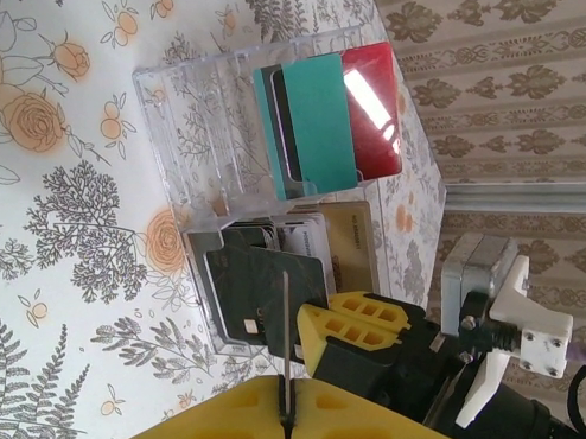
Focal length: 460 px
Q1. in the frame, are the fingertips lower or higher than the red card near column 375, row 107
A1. Lower

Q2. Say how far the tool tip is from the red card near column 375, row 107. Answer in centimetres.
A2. Roughly 23.8 centimetres

